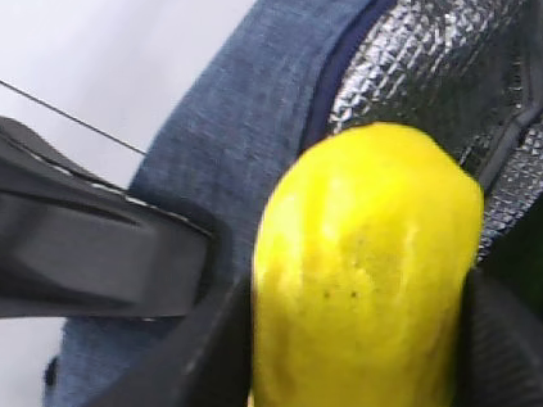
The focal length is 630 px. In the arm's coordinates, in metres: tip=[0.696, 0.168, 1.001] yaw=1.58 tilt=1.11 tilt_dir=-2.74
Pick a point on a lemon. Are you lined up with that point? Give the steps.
Lemon: pixel (362, 302)
Spot straight below the gripper: (352, 319)
Offset right in the image ≈ 0.013 m
Offset up in the image ≈ -0.004 m
Image right, in the arm's axes = (cos(yaw), sin(yaw)) = (cos(1.58), sin(1.58)) = (-0.009, 1.000)
Image up, in the arm's axes = (-sin(yaw), cos(yaw)) = (-1.000, -0.009)
Move = offset right × image right + offset up × image up = 0.013 × (-0.009, 1.000) + (-0.004) × (-1.000, -0.009) = (0.004, 0.013) m
Target = tip + move = (0.696, 0.168) + (0.004, 0.013) = (0.700, 0.181) m
Distance to move = √(0.004² + 0.013²) = 0.014 m
Lined up (within 0.02 m)? 0.014 < 0.02, so yes
